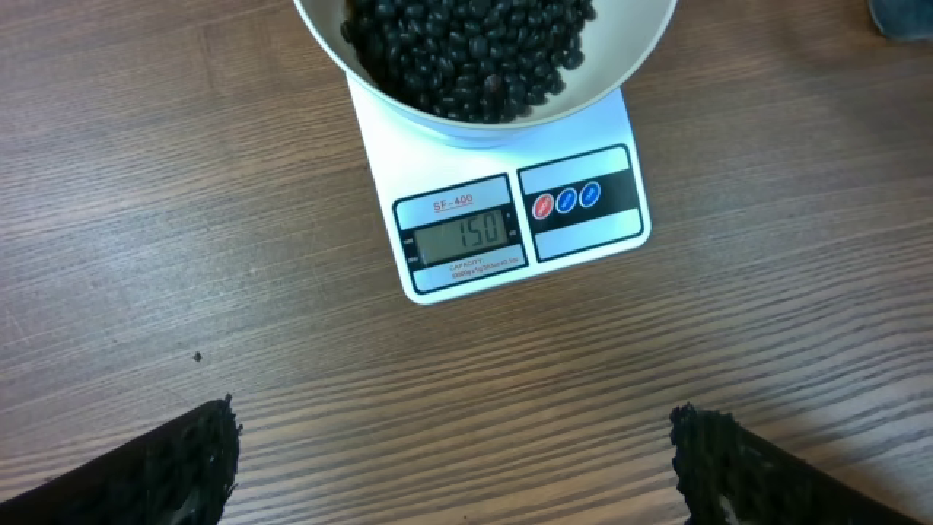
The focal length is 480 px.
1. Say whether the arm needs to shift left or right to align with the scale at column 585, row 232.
right
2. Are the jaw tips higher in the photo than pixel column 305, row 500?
yes
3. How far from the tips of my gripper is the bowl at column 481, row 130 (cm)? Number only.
13.0
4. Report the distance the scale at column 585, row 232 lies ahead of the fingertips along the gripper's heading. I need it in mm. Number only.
188
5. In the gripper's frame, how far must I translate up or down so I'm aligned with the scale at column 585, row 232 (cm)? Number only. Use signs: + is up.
-3.4
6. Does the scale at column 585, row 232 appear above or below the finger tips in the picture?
above
